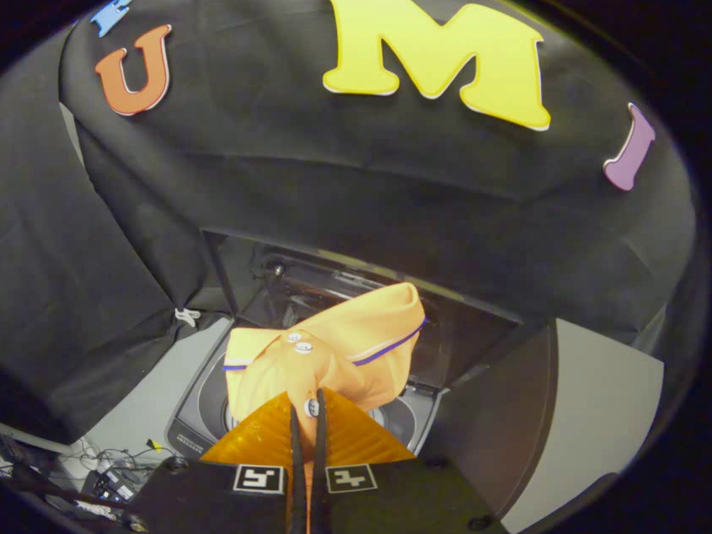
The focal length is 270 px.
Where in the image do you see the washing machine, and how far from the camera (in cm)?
[196, 415], 29.5 cm

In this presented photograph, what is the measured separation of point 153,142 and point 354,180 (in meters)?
0.532

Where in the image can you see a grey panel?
[599,397]

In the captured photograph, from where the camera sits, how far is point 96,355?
72.3cm

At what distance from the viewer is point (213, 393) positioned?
1.111 feet

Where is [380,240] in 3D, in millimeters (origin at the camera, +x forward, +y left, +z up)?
(622, -57, 70)

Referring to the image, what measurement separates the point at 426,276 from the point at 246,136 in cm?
55.9

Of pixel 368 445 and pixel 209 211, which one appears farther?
pixel 209 211

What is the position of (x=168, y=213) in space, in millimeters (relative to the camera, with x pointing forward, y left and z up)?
(705, 587, 211)

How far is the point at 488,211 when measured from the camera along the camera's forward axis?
1.577 feet

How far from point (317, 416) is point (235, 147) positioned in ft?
1.907

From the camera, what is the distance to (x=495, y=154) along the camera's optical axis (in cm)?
38.0

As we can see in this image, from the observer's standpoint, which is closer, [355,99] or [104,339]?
[355,99]

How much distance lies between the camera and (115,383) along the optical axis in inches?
30.58

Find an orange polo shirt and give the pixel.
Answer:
[328,352]

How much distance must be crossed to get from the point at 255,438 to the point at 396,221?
532 mm

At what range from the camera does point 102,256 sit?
64.5 cm

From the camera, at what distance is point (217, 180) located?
1.871 ft

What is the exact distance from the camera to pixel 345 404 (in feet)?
0.380

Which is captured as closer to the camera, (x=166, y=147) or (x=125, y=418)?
(x=166, y=147)
